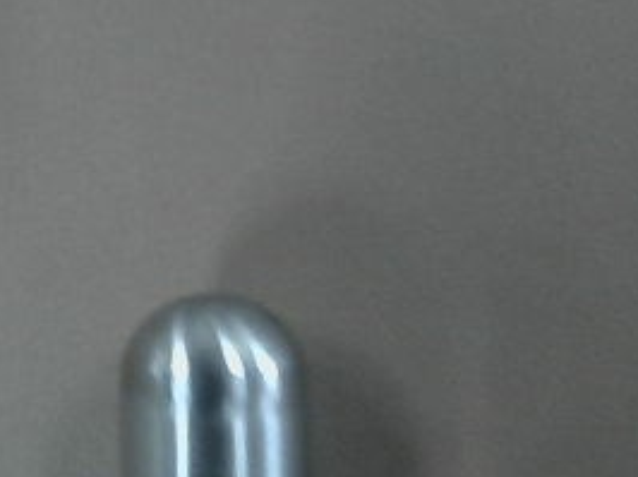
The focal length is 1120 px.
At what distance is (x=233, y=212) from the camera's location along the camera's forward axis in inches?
6.47

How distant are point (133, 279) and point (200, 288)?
0.010 m

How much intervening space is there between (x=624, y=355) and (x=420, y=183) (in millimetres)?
37

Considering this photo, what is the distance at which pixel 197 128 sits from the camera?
16.4 cm

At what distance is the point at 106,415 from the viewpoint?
0.166m

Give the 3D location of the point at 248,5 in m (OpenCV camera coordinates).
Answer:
(-0.010, -0.034, 0.163)

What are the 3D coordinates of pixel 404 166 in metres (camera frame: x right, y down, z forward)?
(0.012, -0.010, 0.164)

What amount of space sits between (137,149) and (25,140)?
0.057 feet

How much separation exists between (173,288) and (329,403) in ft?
0.092

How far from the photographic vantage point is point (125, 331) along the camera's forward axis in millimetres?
165

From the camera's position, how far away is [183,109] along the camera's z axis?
6.44 inches

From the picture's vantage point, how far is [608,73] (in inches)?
6.46

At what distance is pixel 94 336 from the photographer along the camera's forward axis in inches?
6.52

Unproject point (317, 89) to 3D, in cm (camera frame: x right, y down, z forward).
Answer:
(0.0, -2.2, 16.4)

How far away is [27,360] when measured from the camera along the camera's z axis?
166 mm

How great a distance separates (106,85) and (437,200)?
51mm

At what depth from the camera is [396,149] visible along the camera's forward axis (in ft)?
0.539

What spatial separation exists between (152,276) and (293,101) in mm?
33
